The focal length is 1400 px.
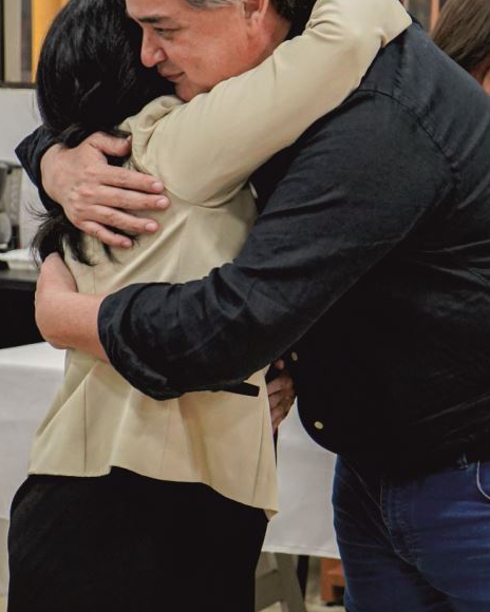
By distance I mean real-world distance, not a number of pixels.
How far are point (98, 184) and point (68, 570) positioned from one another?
443 mm

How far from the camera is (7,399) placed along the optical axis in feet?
9.11

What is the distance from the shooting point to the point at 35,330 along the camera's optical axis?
4.33 metres

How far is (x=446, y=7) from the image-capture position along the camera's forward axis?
2.42 metres

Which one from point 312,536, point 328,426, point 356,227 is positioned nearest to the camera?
point 356,227

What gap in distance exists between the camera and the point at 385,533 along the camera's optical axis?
172 cm

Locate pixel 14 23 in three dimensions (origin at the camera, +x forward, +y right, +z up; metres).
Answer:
(4.56, -0.75, 0.91)

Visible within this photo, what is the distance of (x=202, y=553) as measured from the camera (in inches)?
62.1

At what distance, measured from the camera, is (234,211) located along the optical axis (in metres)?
1.49

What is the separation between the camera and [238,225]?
1.49 meters

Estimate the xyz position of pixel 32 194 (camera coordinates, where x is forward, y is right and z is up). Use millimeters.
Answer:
(4351, -659, 345)

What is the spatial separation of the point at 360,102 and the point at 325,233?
14cm

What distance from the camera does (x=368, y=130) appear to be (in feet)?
4.56

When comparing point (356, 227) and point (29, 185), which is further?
point (29, 185)

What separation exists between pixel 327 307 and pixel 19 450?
1.47 m

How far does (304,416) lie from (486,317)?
294mm

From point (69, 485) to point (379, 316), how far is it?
1.31ft

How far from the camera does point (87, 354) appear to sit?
1542mm

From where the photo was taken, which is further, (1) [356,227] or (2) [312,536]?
(2) [312,536]

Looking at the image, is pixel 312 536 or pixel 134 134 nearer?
pixel 134 134

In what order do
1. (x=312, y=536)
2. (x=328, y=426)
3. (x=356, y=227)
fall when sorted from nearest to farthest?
(x=356, y=227)
(x=328, y=426)
(x=312, y=536)

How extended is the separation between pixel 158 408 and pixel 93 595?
24 cm

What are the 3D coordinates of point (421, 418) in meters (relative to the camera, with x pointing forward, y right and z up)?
(1.54, 0.20, -0.12)
